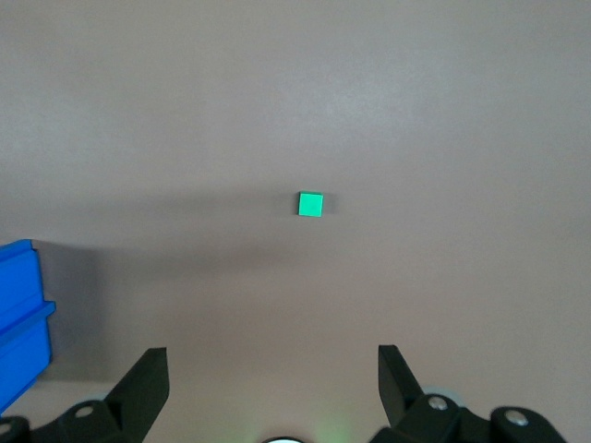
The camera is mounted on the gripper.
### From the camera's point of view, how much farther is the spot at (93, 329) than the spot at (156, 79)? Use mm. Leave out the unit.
98

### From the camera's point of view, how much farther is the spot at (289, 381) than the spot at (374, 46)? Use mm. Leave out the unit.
133

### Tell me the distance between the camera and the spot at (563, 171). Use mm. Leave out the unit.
585

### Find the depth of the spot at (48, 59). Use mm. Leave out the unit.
552

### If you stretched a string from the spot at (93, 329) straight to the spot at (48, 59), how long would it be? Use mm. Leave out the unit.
464

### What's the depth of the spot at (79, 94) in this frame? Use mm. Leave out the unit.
564

